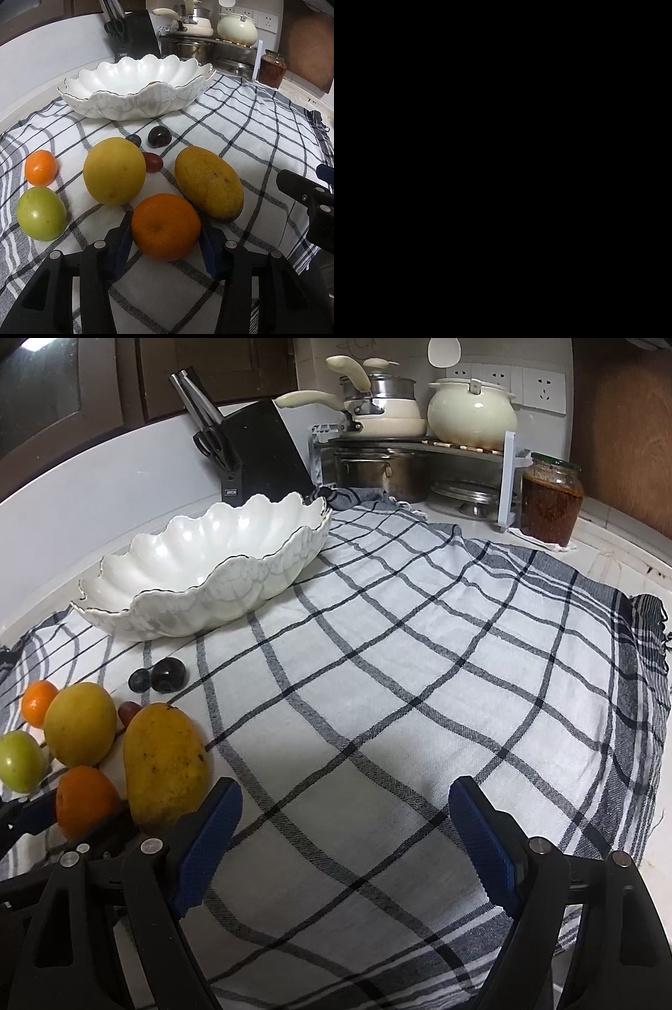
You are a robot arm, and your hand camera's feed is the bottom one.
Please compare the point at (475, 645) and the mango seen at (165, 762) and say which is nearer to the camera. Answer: The mango seen at (165, 762) is nearer.
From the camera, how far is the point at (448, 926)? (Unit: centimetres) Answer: 11.7 centimetres, roughly.
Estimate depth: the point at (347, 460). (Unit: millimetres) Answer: 500 millimetres.
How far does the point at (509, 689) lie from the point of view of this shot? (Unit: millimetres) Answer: About 191 millimetres.
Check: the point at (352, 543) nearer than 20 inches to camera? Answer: Yes
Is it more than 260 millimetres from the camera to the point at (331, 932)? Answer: No
